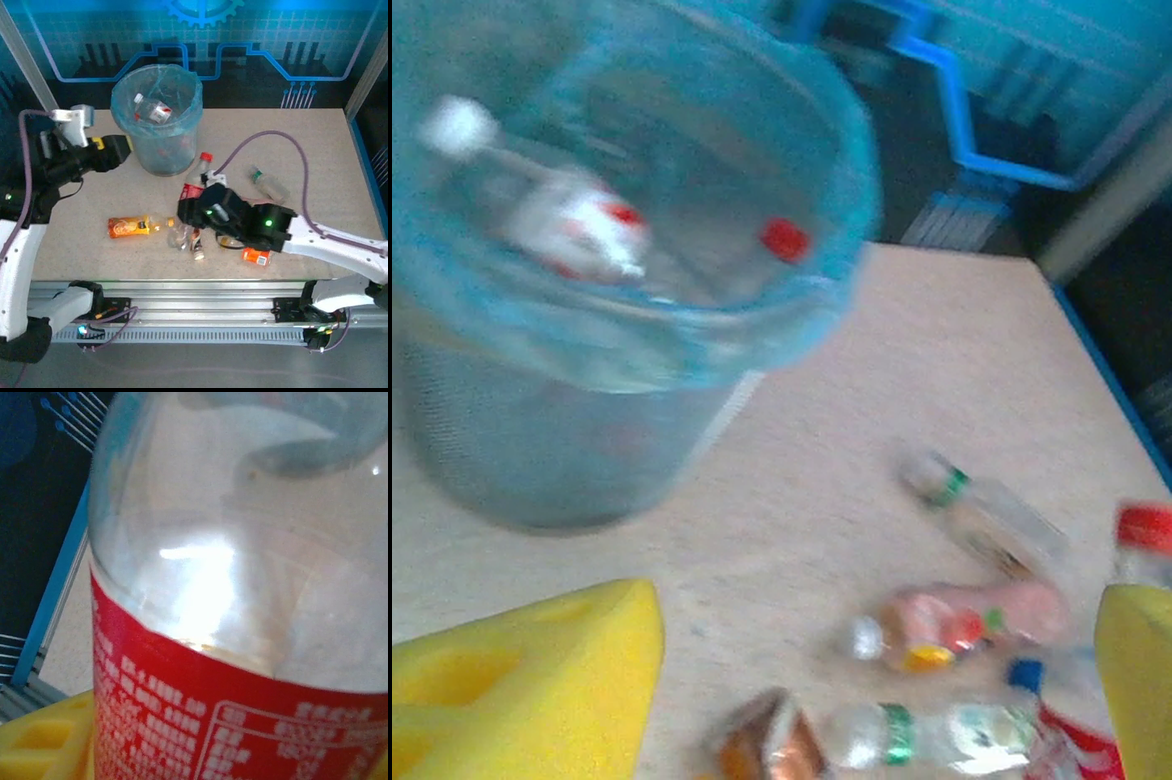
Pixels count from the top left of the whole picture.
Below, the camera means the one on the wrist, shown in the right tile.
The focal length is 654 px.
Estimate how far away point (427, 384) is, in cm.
35.9
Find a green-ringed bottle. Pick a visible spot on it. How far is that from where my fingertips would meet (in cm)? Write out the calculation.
Where the fingertips would meet: at (875, 616), depth ≈ 9.3 cm
Green-ringed bottle: at (987, 512), depth ≈ 61.0 cm
Forward = object depth - fingertip depth = 61.0 - 9.3 = 51.7 cm
Right of the fingertips ≈ 11.1 cm
Down from the fingertips ≈ 9.3 cm
Total distance = √(forward² + right² + down²) = √(51.7² + 11.1² + 9.3²) = 53.7 cm
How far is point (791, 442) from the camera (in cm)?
60.9
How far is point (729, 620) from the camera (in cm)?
48.9
